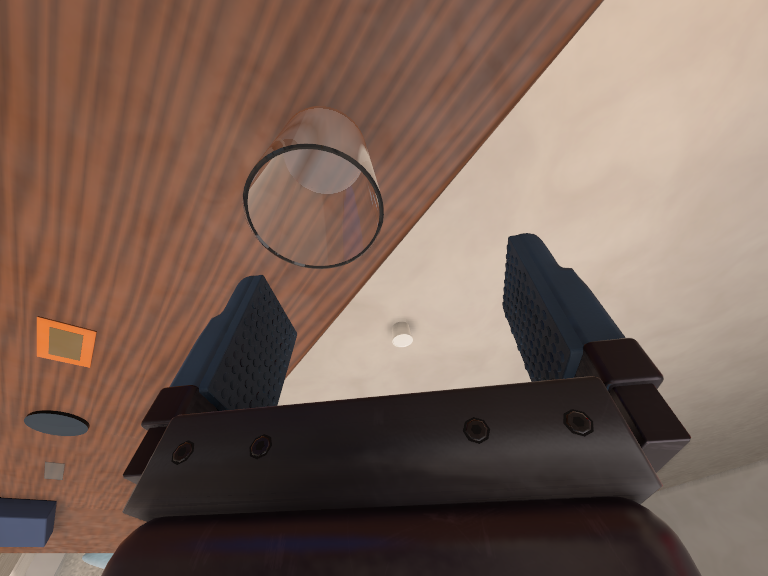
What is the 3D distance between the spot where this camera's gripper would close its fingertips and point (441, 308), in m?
1.452

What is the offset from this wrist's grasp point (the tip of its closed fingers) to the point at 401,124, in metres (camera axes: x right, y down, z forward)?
(0.012, -0.126, 0.107)

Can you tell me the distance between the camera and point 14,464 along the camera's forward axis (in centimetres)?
55.7

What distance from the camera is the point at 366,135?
0.241m

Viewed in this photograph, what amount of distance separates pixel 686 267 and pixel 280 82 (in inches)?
79.38

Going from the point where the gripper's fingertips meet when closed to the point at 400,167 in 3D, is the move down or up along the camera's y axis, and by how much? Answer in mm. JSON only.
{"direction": "up", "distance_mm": 102}

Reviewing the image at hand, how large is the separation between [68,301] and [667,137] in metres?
1.594

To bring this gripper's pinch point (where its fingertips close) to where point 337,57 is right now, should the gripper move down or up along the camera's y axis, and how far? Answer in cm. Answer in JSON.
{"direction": "up", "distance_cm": 15.5}

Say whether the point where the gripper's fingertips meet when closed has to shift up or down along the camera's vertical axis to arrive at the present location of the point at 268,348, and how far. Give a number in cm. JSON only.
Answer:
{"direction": "down", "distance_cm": 2.2}

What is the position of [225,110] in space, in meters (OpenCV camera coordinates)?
(-0.113, -0.126, 0.221)

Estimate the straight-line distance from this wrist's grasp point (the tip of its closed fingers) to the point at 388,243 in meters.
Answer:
0.185

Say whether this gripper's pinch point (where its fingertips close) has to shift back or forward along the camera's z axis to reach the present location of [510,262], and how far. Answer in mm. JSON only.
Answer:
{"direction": "back", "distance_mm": 20}

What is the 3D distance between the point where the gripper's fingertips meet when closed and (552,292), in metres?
0.063

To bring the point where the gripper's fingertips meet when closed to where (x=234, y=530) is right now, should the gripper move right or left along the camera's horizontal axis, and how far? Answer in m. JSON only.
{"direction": "left", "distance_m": 0.027}

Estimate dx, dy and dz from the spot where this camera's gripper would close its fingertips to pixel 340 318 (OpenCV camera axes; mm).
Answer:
(-216, 149, 1402)

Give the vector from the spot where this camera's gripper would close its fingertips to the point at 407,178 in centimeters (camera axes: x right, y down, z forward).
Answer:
(1.8, -9.5, 13.6)

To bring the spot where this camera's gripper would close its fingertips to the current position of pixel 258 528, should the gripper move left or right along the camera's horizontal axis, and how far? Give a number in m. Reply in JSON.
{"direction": "left", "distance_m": 0.023}

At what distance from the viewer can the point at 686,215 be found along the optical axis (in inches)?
51.25

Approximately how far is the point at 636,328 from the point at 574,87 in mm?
1514

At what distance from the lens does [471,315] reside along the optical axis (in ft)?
5.275
